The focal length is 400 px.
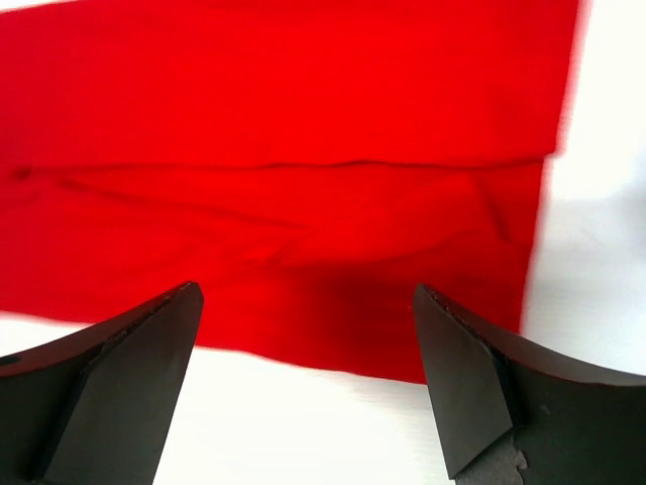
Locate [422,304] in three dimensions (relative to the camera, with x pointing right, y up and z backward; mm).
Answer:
(35, -20, -140)

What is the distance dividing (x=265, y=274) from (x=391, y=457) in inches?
5.45

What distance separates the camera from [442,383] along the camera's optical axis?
0.12 metres

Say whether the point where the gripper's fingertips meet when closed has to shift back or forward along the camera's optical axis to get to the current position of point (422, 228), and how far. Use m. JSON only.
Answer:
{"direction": "forward", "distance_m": 0.064}

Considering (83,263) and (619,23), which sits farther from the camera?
(83,263)

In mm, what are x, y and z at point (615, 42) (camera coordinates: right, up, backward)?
(129, 91, -173)

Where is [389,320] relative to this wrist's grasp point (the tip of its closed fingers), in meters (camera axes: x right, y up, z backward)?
(0.044, -0.025, -0.079)

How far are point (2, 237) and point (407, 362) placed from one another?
13.09 inches

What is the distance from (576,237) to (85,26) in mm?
319

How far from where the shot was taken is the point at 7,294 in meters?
0.33

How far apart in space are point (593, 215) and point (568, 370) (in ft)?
0.49

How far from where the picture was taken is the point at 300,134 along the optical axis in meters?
0.22

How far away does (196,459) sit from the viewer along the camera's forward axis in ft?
0.98

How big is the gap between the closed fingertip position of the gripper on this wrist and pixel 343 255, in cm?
8.4

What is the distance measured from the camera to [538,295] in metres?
0.20

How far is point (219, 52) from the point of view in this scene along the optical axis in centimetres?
23.0

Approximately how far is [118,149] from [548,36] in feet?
0.84

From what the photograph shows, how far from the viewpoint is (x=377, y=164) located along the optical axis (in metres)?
0.21

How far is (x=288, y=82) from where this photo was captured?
8.69 inches

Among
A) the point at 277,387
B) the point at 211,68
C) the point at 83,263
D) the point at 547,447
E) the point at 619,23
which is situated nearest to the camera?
the point at 547,447

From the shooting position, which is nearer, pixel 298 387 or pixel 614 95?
pixel 614 95

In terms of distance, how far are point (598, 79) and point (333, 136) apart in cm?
12.6

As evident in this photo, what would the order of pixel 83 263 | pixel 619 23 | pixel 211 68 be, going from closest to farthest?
1. pixel 619 23
2. pixel 211 68
3. pixel 83 263

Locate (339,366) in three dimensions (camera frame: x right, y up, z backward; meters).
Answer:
(0.010, -0.073, -0.245)

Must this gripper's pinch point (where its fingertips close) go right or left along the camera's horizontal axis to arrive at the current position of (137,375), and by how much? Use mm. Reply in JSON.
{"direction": "left", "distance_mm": 40}

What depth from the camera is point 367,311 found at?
23.2 cm
